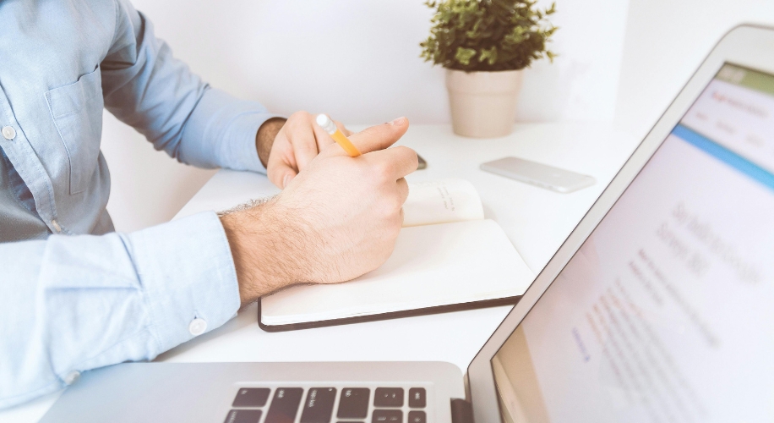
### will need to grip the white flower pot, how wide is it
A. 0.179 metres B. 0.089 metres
B

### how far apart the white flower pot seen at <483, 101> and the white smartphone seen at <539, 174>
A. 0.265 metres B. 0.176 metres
B

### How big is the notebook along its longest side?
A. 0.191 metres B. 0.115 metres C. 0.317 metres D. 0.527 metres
A

